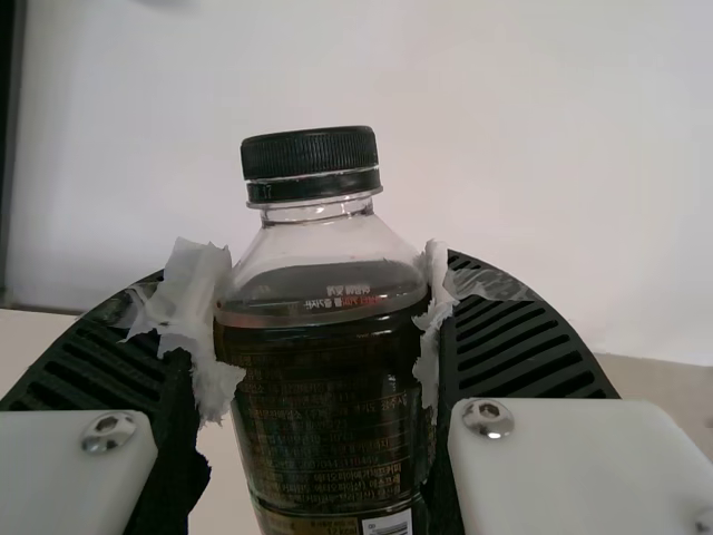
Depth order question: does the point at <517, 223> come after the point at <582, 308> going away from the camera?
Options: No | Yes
No
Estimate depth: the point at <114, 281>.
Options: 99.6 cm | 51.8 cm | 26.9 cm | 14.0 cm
51.8 cm
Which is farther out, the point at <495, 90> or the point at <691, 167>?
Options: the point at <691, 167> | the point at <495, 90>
the point at <691, 167>
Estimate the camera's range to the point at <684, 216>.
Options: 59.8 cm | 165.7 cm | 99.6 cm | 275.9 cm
59.8 cm
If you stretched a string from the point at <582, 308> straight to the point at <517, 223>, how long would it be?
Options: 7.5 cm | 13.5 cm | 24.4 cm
24.4 cm
